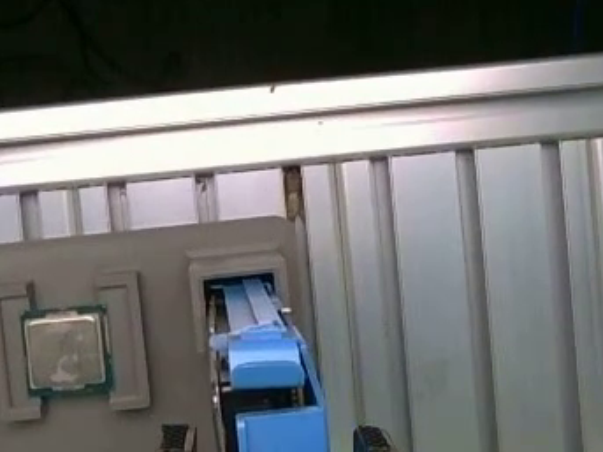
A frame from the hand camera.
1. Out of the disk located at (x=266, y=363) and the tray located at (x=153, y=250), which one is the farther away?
The tray, by depth.
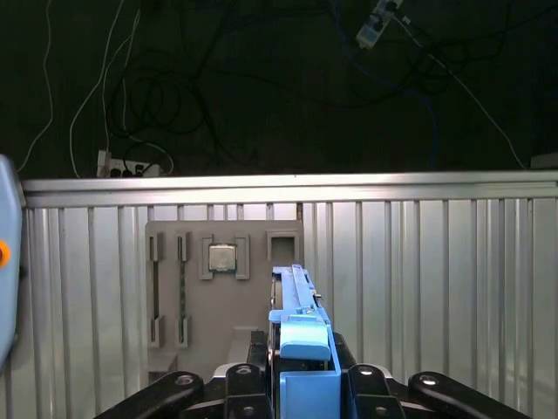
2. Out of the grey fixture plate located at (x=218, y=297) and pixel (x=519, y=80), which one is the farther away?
Pixel (x=519, y=80), by depth.
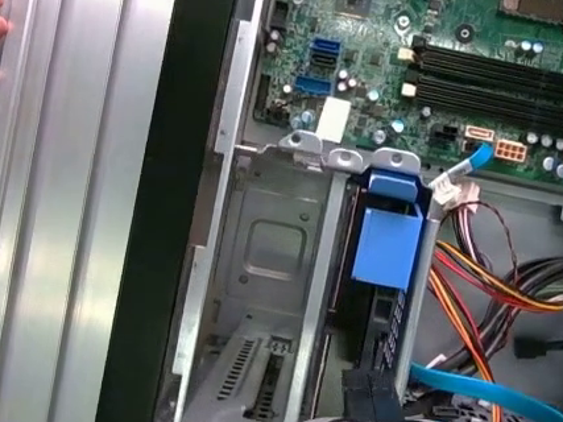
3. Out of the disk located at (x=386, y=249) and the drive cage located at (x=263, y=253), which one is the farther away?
The drive cage, by depth.
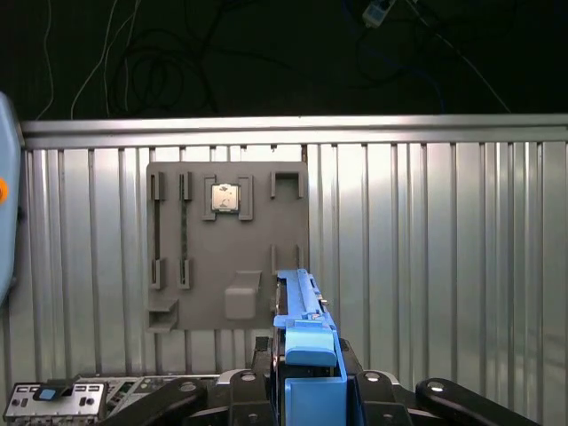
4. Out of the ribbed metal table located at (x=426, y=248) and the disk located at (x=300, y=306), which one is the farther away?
The ribbed metal table, by depth.
